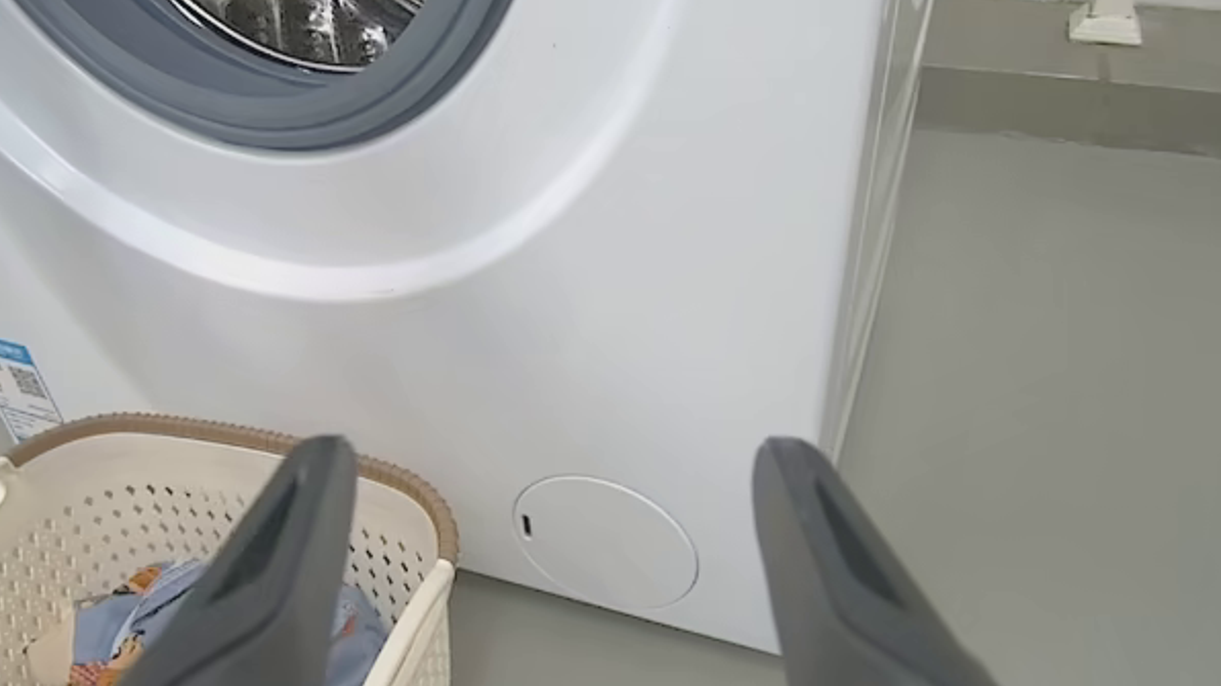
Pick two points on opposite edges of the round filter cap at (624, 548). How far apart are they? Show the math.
Real span ≈ 10.6 cm
Edge pixels: (512, 513), (699, 573)
Span in pixels = √((699 − 512)² + (573 − 513)²) = 196 px
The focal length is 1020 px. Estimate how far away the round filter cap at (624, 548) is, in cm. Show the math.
Depth = focal length × real span ÷ span in pixels = 1020 × 10.6 ÷ 196 = 55.2 cm
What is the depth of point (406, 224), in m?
0.492
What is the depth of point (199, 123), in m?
0.511
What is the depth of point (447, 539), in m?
0.481
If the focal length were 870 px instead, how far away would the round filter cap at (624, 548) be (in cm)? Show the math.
Depth = focal length × real span ÷ span in pixels = 870 × 10.6 ÷ 196 = 47.1 cm
